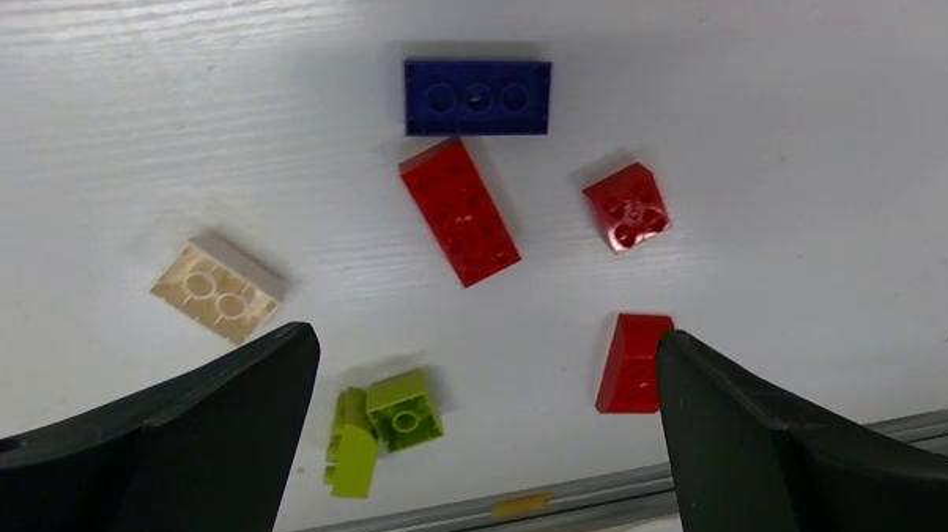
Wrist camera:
Query: Ignoring the half of the frame that the beige lego at <214, 284> is in, which half remains to look at, right or left?
Result: right
Query: A gripper heading camera-left to come level with the beige lego at <214, 284> halts here. Which error is this, overshot or stopped short?
Result: stopped short
Query: In the camera view, is neither 'the gripper is right of the lime green lego at <403, 414>' nor 'the lime green lego at <403, 414> is left of the gripper' false?
Result: yes
